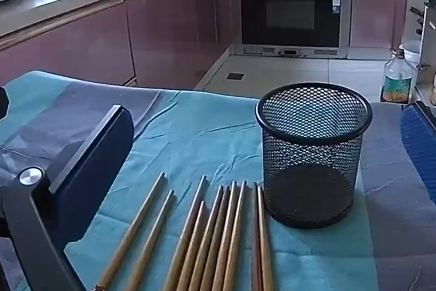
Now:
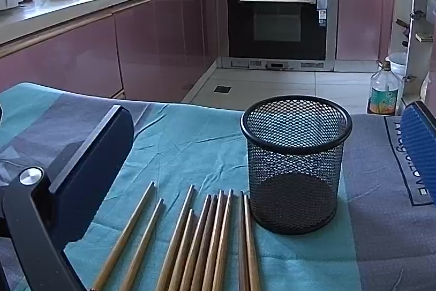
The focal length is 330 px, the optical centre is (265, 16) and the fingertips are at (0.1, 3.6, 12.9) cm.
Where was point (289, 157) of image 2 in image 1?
[305, 148]
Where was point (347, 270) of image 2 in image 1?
[364, 267]
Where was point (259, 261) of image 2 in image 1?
[273, 257]
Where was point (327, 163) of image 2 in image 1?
[344, 154]
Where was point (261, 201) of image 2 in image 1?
[275, 193]
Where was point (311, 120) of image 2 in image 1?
[329, 108]
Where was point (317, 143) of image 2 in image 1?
[335, 132]
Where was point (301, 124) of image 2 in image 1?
[318, 112]
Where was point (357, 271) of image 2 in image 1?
[374, 269]
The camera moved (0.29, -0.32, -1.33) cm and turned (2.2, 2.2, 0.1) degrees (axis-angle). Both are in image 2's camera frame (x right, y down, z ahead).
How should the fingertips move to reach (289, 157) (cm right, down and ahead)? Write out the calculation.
Match in image 1: (305, 148)
Lens distortion: too large to triangulate
Depth by eye ≈ 21.8 cm
Right of the camera ≈ 1.7 cm
Down from the camera ≈ 10.0 cm
Offset = (right, down, depth) − fingertips = (1.7, 10.0, 21.8) − (0.1, 3.6, 12.9) = (1.6, 6.4, 8.9) cm
Between the fingers? no
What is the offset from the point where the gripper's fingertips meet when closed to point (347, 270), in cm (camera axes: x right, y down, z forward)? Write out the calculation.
Match in image 1: (364, 267)
Lens distortion: too large to triangulate
Depth by eye ≈ 18.9 cm
Right of the camera ≈ 6.2 cm
Down from the camera ≈ 19.2 cm
Offset = (right, down, depth) − fingertips = (6.2, 19.2, 18.9) − (0.1, 3.6, 12.9) = (6.1, 15.6, 6.0) cm
Between the fingers? no
